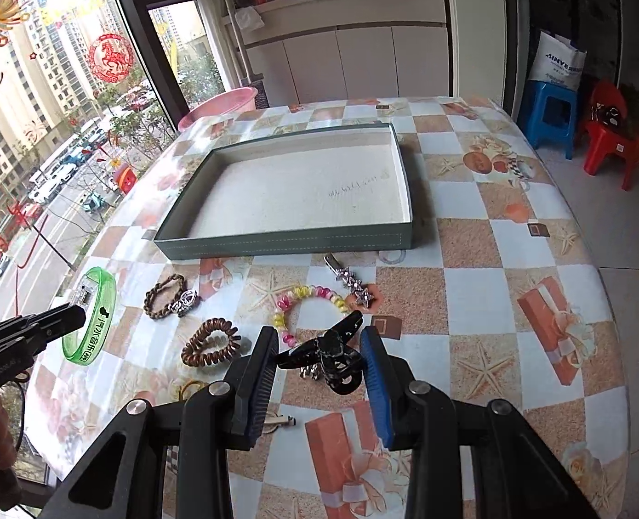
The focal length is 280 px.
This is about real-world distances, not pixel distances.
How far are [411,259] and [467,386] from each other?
0.417 ft

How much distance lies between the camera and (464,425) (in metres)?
0.060

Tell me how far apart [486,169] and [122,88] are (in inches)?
51.26

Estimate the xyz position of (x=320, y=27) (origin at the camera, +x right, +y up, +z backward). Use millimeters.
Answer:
(8, 1184, -1083)

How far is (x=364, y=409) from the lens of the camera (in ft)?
0.601

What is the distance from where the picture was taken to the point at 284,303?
24.8 cm

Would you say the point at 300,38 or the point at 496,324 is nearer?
the point at 496,324

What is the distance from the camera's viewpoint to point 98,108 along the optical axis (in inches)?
28.19

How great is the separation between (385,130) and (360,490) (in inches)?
16.43

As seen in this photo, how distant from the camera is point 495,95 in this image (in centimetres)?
105.3

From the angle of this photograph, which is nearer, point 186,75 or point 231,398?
point 231,398

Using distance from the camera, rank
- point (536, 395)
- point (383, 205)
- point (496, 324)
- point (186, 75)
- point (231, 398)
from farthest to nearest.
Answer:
point (186, 75) → point (383, 205) → point (496, 324) → point (536, 395) → point (231, 398)

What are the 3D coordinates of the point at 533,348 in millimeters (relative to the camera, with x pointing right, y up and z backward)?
(176, -72, -174)

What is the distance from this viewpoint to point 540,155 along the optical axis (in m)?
1.152

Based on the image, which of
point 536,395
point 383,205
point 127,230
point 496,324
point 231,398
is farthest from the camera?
point 127,230

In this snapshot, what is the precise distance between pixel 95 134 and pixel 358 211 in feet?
3.540

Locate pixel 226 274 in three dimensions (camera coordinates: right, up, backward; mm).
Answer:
(-99, -16, -290)

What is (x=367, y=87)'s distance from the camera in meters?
1.341

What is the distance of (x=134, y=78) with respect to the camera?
85.4 cm

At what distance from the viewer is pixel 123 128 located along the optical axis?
0.869 meters

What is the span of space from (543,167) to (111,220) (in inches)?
28.06

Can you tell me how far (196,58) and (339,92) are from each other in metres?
0.850

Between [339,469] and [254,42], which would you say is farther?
[254,42]
